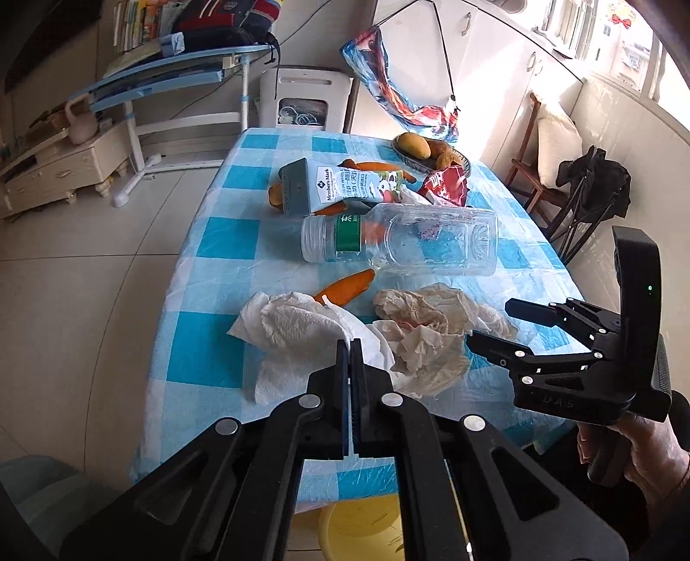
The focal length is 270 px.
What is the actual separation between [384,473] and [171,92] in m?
1.53

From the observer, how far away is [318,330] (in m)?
0.13

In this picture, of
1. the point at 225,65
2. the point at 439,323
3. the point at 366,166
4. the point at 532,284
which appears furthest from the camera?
the point at 225,65

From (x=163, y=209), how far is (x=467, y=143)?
1388mm

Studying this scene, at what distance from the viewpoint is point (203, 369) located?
0.15 meters

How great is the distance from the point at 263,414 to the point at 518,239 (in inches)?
14.65

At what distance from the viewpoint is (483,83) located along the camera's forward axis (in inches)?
31.77

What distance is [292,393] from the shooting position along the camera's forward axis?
0.458 feet

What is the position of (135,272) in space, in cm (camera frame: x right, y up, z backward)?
(-67.1, 2.6, -66.4)

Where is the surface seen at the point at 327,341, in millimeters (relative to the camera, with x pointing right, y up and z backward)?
(-8, -30, -130)

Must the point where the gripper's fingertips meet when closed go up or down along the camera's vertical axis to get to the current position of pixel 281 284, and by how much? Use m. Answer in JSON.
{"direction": "up", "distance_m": 0.032}

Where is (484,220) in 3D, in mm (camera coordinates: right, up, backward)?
(108, 46, -180)

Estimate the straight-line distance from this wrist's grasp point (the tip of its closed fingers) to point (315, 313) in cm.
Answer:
2.3

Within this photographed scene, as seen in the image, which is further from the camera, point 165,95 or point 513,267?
point 165,95

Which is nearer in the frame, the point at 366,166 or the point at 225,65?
the point at 366,166

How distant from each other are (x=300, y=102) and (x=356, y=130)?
269 mm

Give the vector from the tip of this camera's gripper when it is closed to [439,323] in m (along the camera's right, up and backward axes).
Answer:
(0.065, 0.006, -0.040)

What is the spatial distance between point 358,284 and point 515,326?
16.4cm

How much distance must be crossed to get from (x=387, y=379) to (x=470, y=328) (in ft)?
0.34

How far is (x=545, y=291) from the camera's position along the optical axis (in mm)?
259

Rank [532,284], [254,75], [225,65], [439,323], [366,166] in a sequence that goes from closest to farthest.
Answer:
1. [439,323]
2. [532,284]
3. [366,166]
4. [225,65]
5. [254,75]

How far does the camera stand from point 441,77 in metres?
0.80

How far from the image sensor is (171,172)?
1.02 metres

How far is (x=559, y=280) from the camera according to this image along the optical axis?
0.28 metres

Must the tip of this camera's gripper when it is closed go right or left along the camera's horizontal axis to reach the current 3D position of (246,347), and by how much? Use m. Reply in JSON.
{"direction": "left", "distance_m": 0.066}

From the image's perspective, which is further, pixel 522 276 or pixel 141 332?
pixel 141 332

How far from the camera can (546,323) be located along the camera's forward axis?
7.21 inches
